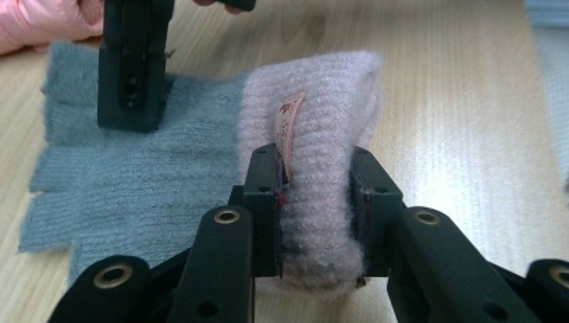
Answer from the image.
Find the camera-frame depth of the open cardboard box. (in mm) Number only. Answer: not in this picture
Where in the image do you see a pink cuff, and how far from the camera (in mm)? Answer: x=320, y=166, 89 mm
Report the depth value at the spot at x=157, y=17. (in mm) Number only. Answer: 109
